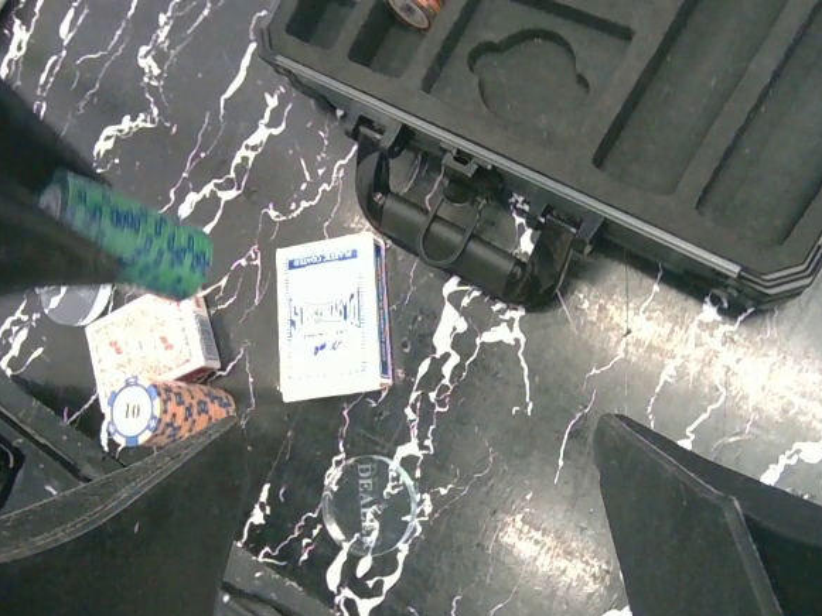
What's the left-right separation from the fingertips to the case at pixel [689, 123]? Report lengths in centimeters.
right 13.5 centimeters
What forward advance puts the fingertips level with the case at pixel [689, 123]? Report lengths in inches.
7.3 inches
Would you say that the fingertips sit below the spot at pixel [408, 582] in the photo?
no
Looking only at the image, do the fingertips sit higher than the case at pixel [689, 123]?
no
